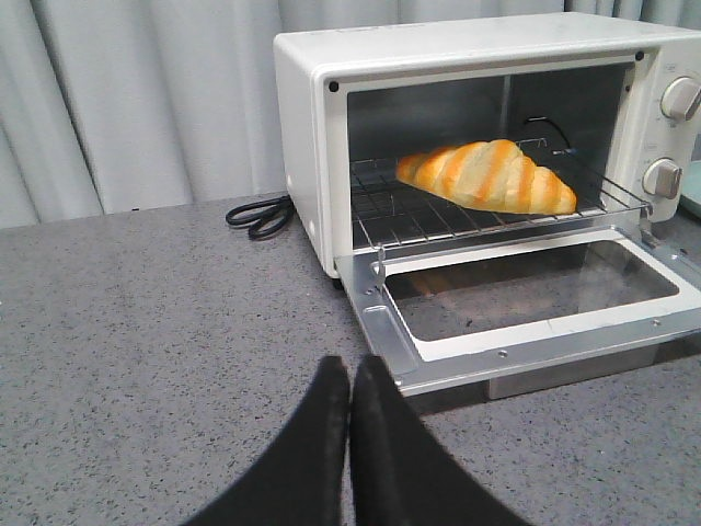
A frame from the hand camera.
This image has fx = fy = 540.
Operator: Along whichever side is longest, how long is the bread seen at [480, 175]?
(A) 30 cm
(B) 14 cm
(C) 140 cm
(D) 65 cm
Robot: B
